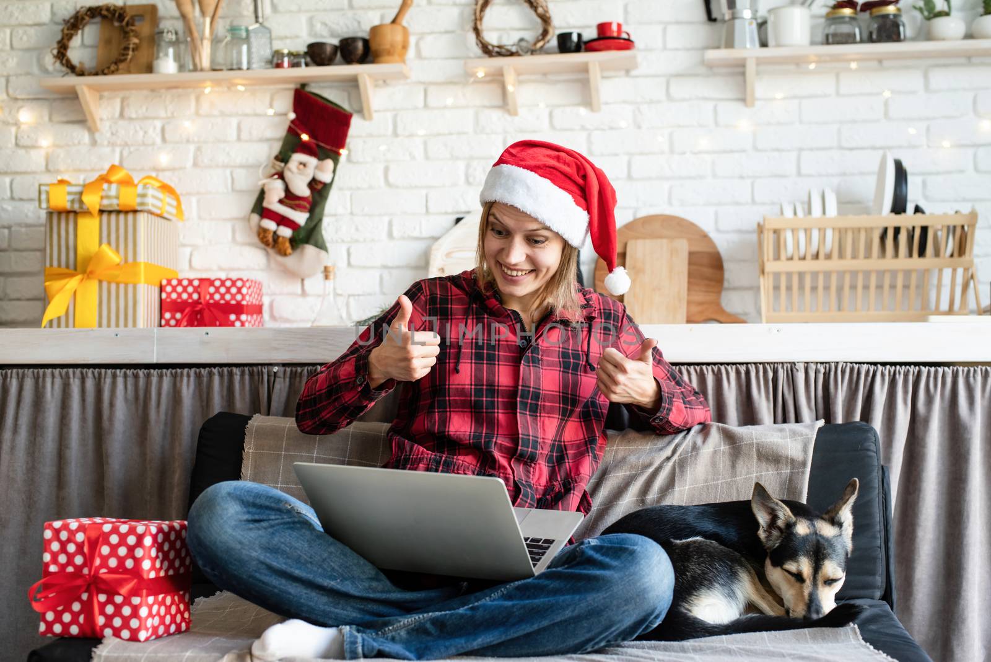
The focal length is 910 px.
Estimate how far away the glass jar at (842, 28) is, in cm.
252.1
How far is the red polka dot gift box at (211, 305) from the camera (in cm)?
242.8
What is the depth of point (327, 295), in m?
2.746
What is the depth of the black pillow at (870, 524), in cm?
162.5
